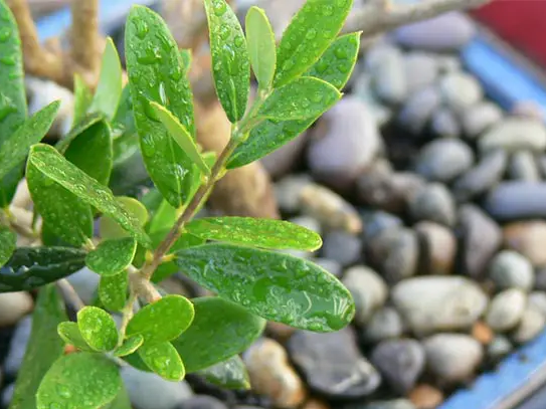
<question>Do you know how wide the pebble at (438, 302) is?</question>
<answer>1.2 cm</answer>
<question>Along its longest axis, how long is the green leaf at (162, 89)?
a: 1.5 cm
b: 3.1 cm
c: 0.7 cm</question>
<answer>b</answer>
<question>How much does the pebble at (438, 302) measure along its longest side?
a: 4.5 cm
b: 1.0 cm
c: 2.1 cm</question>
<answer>c</answer>
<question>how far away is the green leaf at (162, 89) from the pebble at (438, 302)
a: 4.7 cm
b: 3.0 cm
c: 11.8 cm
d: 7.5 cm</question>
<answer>c</answer>
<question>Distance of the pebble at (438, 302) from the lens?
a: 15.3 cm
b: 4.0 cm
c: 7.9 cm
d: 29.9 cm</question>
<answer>d</answer>
